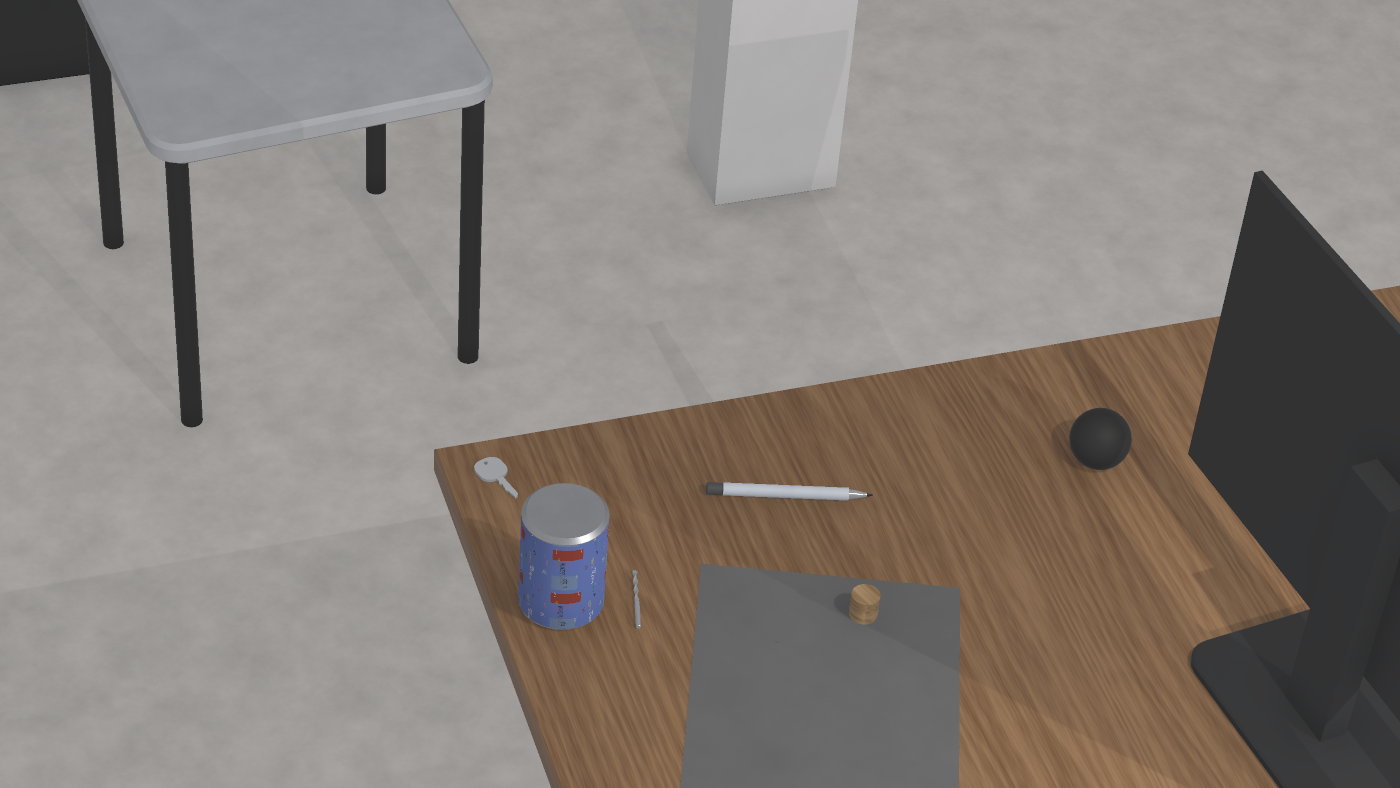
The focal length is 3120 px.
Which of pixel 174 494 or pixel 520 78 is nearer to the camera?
pixel 174 494

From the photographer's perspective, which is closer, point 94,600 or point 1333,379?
point 1333,379

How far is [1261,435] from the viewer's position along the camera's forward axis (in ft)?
8.638

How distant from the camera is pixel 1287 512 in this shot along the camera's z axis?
2.623 metres

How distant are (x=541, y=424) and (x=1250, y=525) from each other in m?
1.551

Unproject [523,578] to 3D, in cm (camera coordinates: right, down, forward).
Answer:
(-15.0, 15.6, 264.2)

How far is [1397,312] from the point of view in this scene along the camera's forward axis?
3049 mm

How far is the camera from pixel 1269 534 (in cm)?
265.9

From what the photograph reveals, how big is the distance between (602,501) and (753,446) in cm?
26.2

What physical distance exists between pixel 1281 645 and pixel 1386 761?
14.6cm

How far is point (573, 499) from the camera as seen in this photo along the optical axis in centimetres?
262.2

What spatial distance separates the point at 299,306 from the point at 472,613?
0.617 metres

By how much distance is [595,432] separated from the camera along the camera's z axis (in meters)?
2.846

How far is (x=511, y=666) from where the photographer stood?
264.1cm

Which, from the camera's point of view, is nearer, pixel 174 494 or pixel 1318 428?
pixel 1318 428

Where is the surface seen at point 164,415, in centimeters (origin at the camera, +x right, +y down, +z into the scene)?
(-69.5, 2.8, 404.2)

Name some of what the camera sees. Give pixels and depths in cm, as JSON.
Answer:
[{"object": "marker", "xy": [783, 491], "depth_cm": 279.1}]

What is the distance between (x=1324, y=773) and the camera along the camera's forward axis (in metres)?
2.583
